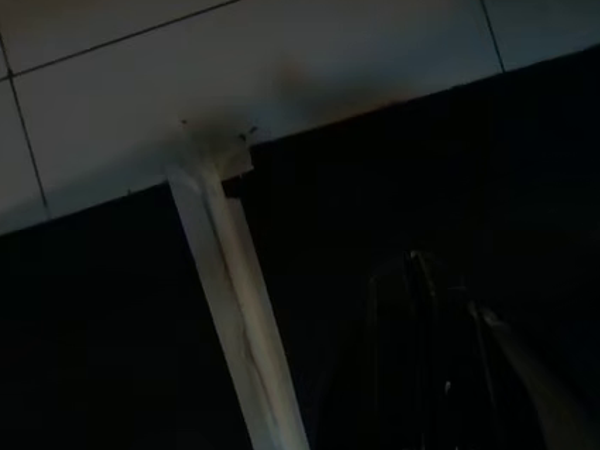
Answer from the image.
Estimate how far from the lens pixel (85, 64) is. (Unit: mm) 679 millimeters
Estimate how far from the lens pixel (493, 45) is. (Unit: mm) 604 millimeters
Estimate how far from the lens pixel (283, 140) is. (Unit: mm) 628 millimeters
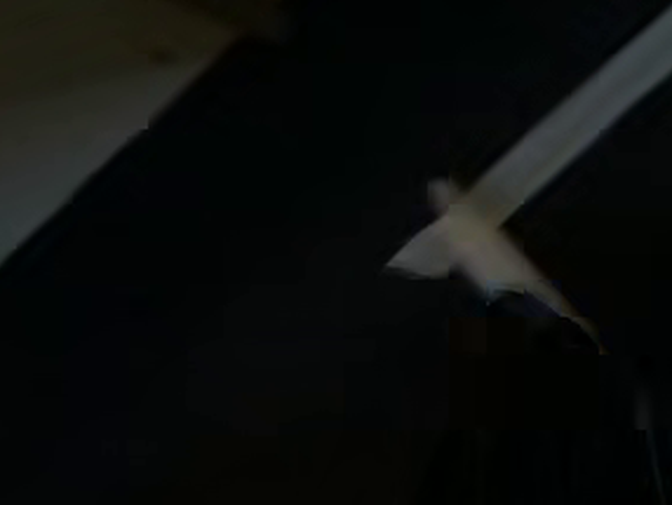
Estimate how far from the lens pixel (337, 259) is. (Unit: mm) 604 millimeters
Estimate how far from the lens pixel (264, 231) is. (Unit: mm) 616 millimeters
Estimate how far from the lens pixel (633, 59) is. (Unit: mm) 564 millimeters
